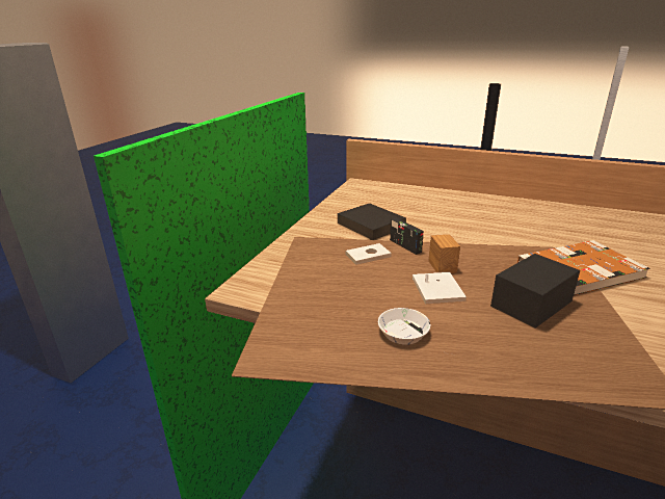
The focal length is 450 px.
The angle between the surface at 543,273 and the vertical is 90°.
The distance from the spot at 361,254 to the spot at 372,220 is 13.1 cm.
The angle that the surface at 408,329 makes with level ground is 0°.
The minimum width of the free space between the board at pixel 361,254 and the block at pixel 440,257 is 7.3 cm.
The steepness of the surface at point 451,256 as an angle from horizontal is 90°.
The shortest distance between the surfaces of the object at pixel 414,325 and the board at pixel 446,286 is 5.0 cm.
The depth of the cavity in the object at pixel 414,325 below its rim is 1.5 cm.
